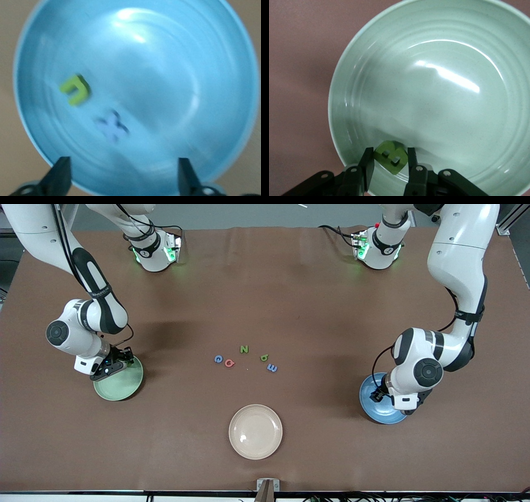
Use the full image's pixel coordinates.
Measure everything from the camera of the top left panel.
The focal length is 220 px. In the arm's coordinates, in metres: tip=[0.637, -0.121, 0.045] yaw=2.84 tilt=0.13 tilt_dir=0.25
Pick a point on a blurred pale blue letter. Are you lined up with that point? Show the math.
Blurred pale blue letter: pixel (112, 126)
Spot straight below the gripper: (131, 149)
Error right in the picture: about -0.018 m
Error up in the picture: about 0.023 m
Picture right, in the arm's axes = (cos(yaw), sin(yaw)) = (cos(2.84), sin(2.84)) = (-0.955, 0.297)
Picture up, in the arm's axes = (-sin(yaw), cos(yaw)) = (-0.297, -0.955)
Move = error right * picture right + error up * picture up = -0.018 * (-0.955, 0.297) + 0.023 * (-0.297, -0.955) = (0.010, -0.027) m
Target = tip + move = (0.637, -0.121) + (0.010, -0.027) = (0.647, -0.148) m
Length of the move = sqrt(0.010^2 + (-0.027)^2) = 0.029 m
Lined up (within 0.02 m)? 0.029 >= 0.02, so no
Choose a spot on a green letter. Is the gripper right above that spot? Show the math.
Green letter: pixel (83, 90)
Spot straight below the gripper: (131, 149)
Error right in the picture: about -0.043 m
Error up in the picture: about 0.056 m
Picture right, in the arm's axes = (cos(yaw), sin(yaw)) = (cos(2.84), sin(2.84)) = (-0.955, 0.297)
Picture up, in the arm's axes = (-sin(yaw), cos(yaw)) = (-0.297, -0.955)
Move = error right * picture right + error up * picture up = -0.043 * (-0.955, 0.297) + 0.056 * (-0.297, -0.955) = (0.024, -0.066) m
Target = tip + move = (0.637, -0.121) + (0.024, -0.066) = (0.661, -0.187) m
Length of the move = sqrt(0.024^2 + (-0.066)^2) = 0.070 m
Lined up (within 0.02 m)? 0.070 >= 0.02, so no
